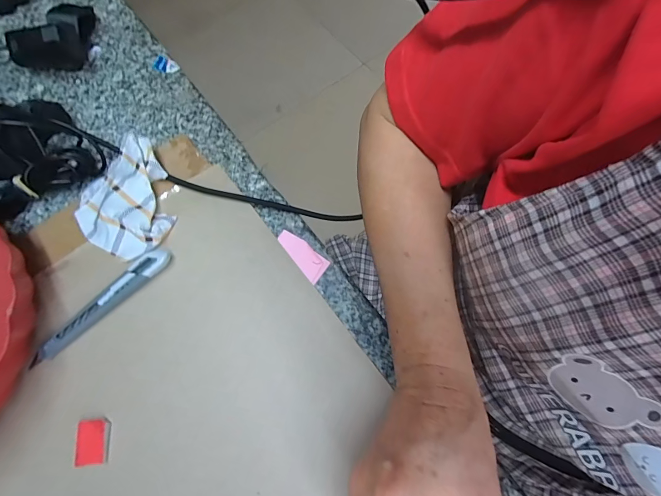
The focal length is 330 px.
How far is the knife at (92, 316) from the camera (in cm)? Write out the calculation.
Edge pixels: (29, 369), (170, 252)
Physical size parallel to the image plane ≈ 14.8 cm
Apparent size = sqrt((170 - 29)^2 + (369 - 252)^2) = 183 px
Distance = focal length * physical size / apparent size = 330 * 14.8 / 183 = 26.7 cm
